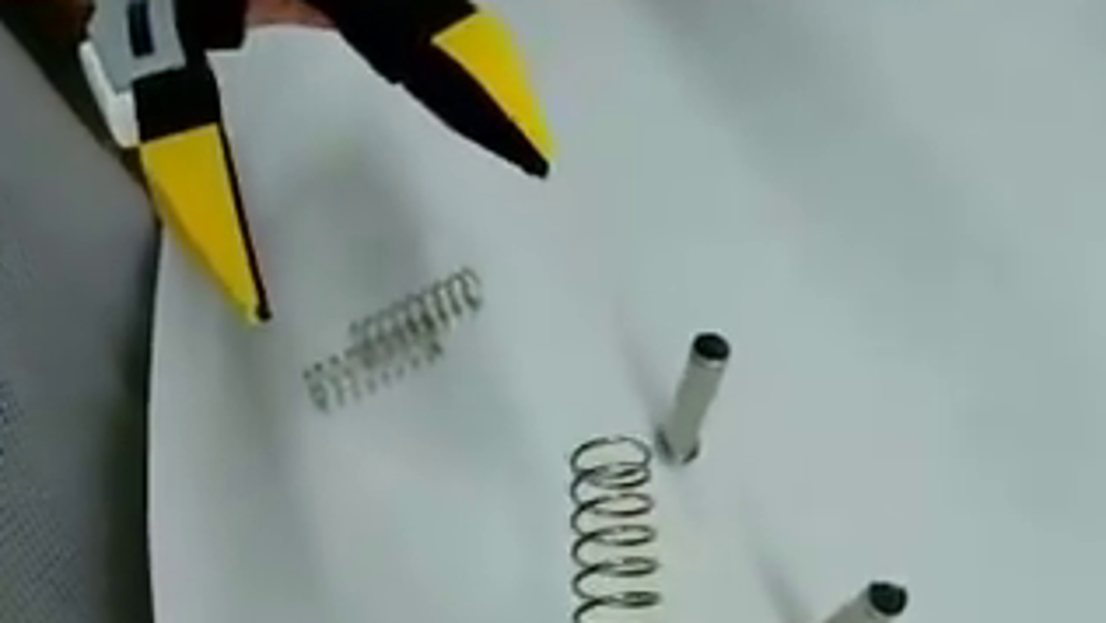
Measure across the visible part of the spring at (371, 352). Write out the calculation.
Actual size ≈ 7.6 cm
Opposite edges: (305, 386), (481, 298)
Size in the image = √((481 − 305)² + (386 − 298)²) = 197 px
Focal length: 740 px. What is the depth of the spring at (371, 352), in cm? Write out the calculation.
Depth = focal length × actual size ÷ size in the image = 740 × 7.6 ÷ 197 = 28.5 cm
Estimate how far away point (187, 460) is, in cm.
23.1
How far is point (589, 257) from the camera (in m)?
0.31
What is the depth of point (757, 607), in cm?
22.1
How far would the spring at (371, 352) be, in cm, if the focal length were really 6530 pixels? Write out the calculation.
Depth = focal length × actual size ÷ size in the image = 6530 × 7.6 ÷ 197 = 251.9 cm
